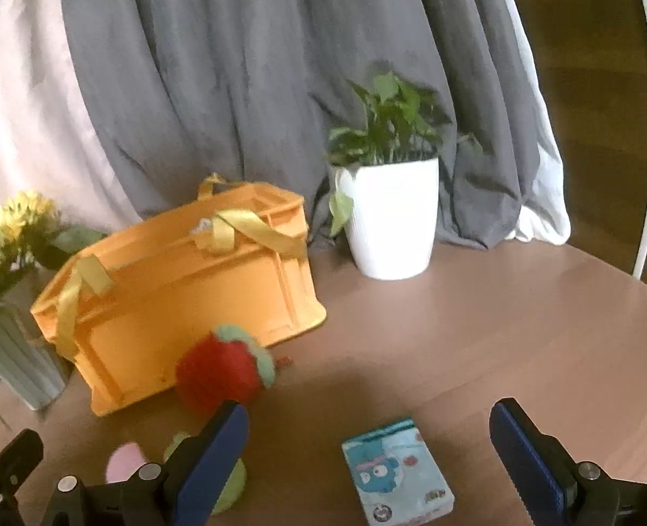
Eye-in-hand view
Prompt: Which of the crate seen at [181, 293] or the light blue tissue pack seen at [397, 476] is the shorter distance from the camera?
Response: Looks like the light blue tissue pack.

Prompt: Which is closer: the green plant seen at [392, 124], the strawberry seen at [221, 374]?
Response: The strawberry is closest.

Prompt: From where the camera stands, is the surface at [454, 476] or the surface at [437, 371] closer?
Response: That's the surface at [454, 476].

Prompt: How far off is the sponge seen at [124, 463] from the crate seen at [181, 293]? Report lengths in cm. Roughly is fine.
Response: 16 centimeters or so.

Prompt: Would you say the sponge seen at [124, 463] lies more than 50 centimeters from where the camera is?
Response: No.

